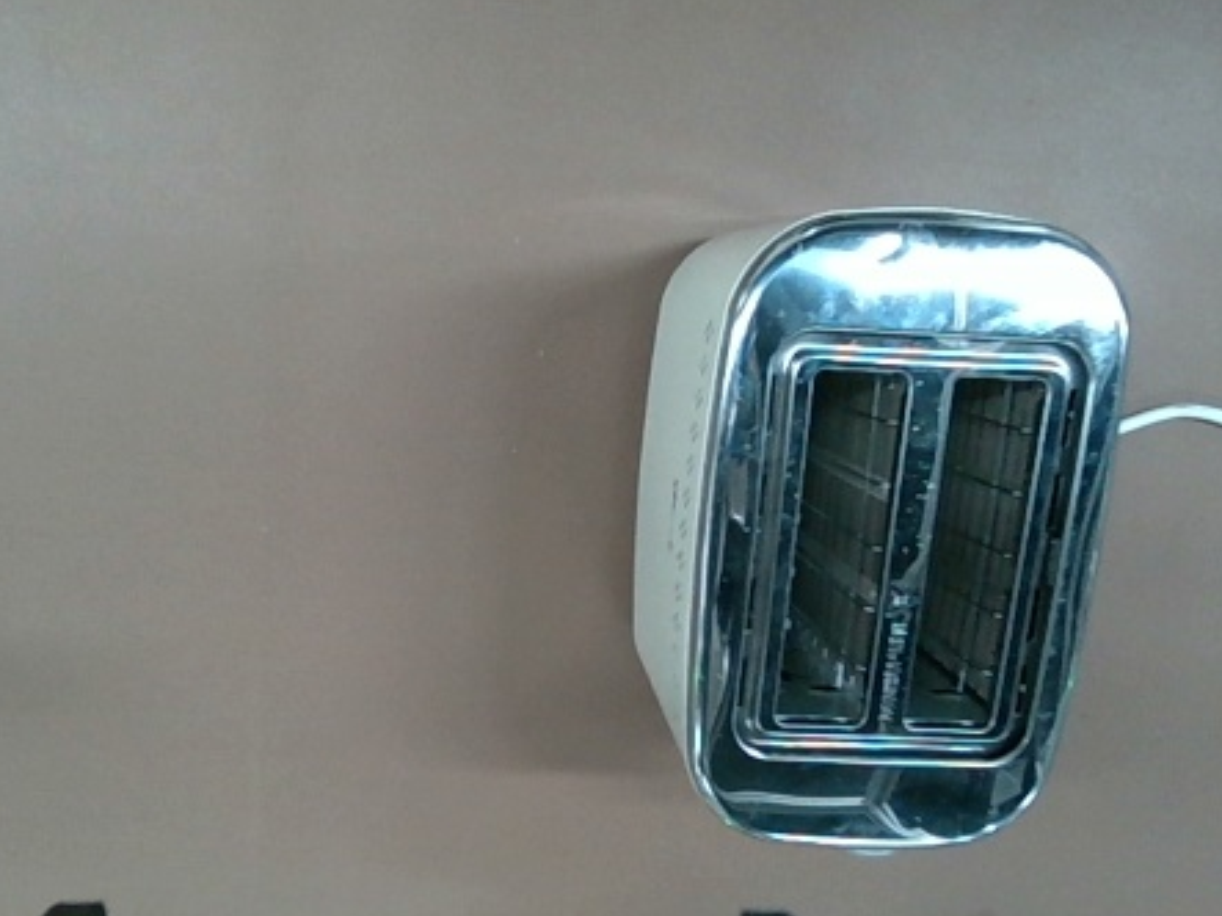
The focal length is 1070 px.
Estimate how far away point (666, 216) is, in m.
0.543
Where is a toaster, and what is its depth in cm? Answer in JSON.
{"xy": [886, 387], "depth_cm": 39.9}
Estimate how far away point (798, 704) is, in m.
0.430
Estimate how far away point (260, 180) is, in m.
0.534
